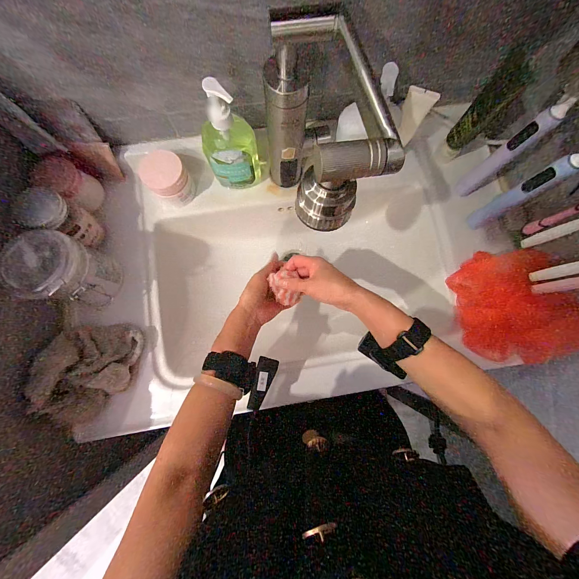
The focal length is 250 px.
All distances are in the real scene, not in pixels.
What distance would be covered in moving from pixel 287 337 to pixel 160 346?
23.4 centimetres

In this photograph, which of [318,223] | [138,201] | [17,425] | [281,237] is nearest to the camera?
[318,223]

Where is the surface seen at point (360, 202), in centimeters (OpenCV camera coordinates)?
(15.9, -19.6, 57.3)

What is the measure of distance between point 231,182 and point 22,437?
1.521 feet

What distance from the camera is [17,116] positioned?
344 mm

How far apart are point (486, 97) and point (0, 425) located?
0.781 meters

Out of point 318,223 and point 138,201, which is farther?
point 138,201

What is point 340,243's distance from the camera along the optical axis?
0.602 meters

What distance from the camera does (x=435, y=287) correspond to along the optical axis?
1.585 ft

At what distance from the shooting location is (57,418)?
0.355m

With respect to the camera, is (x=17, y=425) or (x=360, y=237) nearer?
(x=17, y=425)

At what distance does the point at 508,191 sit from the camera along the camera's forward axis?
1.253 ft

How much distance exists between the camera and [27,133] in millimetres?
356

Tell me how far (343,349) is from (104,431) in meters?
0.415

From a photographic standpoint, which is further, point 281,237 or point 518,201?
point 281,237

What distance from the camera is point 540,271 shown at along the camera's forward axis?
36.3cm

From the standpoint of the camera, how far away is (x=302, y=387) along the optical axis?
427 mm

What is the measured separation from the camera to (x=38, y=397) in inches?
13.23

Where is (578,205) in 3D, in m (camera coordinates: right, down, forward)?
(0.348, -0.101, 0.306)

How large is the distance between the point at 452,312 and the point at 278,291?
32.2cm

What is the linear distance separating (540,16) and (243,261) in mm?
574

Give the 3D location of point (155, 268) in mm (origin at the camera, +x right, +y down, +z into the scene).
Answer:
(-242, -39, 461)

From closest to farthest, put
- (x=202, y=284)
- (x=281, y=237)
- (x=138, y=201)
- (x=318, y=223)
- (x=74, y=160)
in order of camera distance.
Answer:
(x=318, y=223) → (x=74, y=160) → (x=138, y=201) → (x=202, y=284) → (x=281, y=237)
